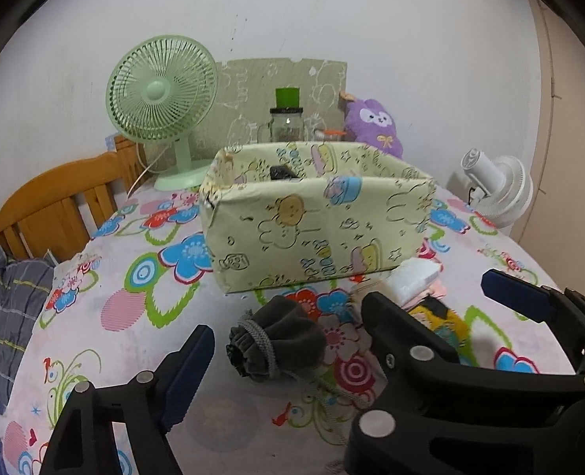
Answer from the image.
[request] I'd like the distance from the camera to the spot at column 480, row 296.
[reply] Approximately 18.9 cm.
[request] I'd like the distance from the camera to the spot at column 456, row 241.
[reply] Approximately 27.7 cm.
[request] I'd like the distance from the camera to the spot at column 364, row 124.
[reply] Approximately 52.9 cm.
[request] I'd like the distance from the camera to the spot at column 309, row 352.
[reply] Approximately 13.0 cm.
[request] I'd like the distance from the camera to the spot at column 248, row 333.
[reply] Approximately 12.7 cm.
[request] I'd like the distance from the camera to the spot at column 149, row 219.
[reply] Approximately 34.0 cm.
